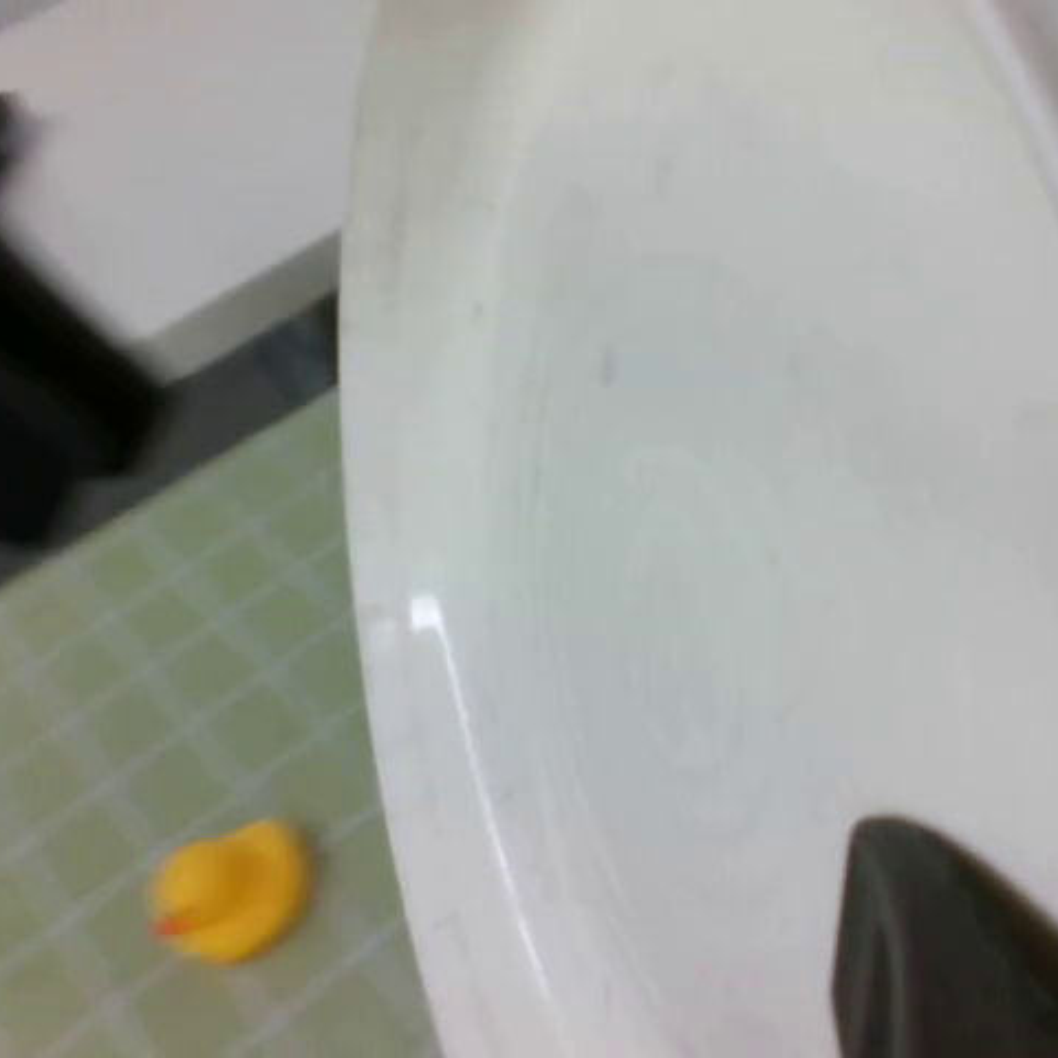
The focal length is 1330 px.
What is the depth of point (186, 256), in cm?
80.7
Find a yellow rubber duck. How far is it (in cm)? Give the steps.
Position in the image: (225, 898)
Edge pixels: (154, 922), (311, 870)
Apparent size = √((311 - 154)² + (922 - 870)²) = 165 px
Real size ≈ 5.6 cm
Distance from the camera = focal length × real size / apparent size = 1330 × 5.6 / 165 = 45.1 cm
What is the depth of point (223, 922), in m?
0.461
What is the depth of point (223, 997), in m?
0.460
